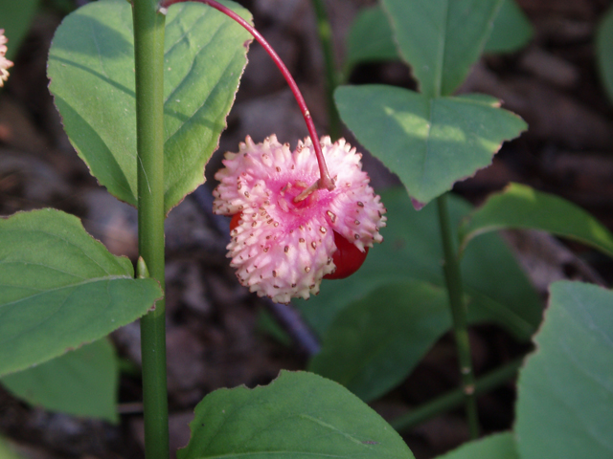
**Quick one: the green stem at column 458, row 314 or the sunlit leaf at column 426, row 133, which is farther out from the camera?**
The green stem, it's more distant.

**depth from camera for the red fruit at column 346, row 258
(Unit: centimeters)**
Approximately 9.3 cm.

**Could you estimate how far the spot at pixel column 213, row 42 is from the camera? (Unit: centimeters)**
Its depth is about 9.5 cm.

**Find the depth of the spot at pixel column 281, row 163. (Unit: centimeters)**
That's 9.1 cm.

**depth of the spot at pixel column 104, row 274
(Unit: centimeters)**
8.3 cm.

**What distance separates the spot at pixel column 465, row 108 from the camera? (Unit: centimeters)**
Its depth is about 9.7 cm.

